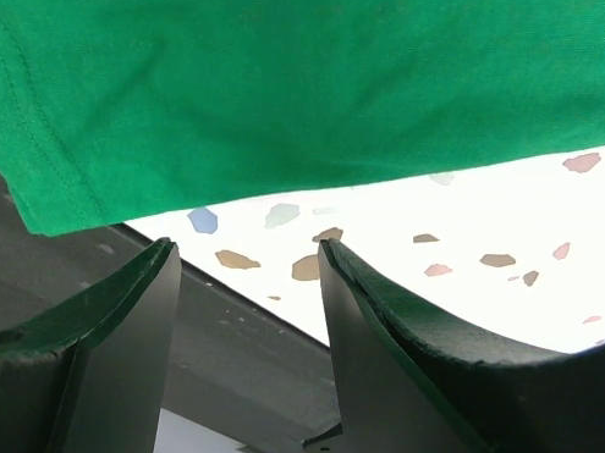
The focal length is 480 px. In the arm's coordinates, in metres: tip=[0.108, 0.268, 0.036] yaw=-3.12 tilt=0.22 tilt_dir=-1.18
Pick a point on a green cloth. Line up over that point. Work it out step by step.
Green cloth: at (159, 49)
Spot straight below the gripper: (254, 191)
Error right in the picture ≈ -0.028 m
Error up in the picture ≈ 0.052 m
Picture right, in the arm's axes = (cos(yaw), sin(yaw)) = (cos(-3.12), sin(-3.12)) = (-1.000, -0.022)
Picture up, in the arm's axes = (-sin(yaw), cos(yaw)) = (0.022, -1.000)
Move = error right × picture right + error up × picture up = -0.028 × (-1.000, -0.022) + 0.052 × (0.022, -1.000) = (0.029, -0.051) m
Goal = tip + move = (0.108, 0.268) + (0.029, -0.051) = (0.137, 0.217) m
Length of the move = √(0.029² + (-0.051)²) = 0.059 m
Already lined up (within 0.02 m)? 0.059 ≥ 0.02, so no
